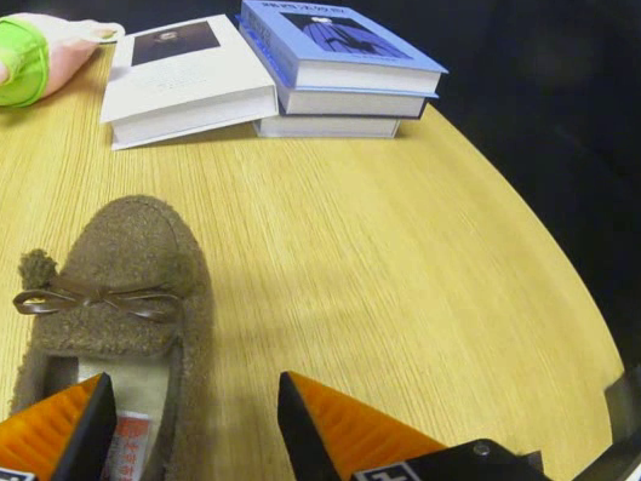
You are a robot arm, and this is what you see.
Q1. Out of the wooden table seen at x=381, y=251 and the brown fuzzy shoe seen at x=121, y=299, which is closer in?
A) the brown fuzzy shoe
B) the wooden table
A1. A)

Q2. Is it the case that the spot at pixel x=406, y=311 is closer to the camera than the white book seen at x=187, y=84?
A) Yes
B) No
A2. A)

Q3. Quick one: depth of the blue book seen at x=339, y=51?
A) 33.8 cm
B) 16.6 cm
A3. A)

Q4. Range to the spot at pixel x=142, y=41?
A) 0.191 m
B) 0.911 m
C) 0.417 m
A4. C)

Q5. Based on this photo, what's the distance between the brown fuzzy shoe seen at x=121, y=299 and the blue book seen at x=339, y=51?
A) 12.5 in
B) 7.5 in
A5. A)

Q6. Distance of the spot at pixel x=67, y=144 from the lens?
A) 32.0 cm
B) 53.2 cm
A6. A)

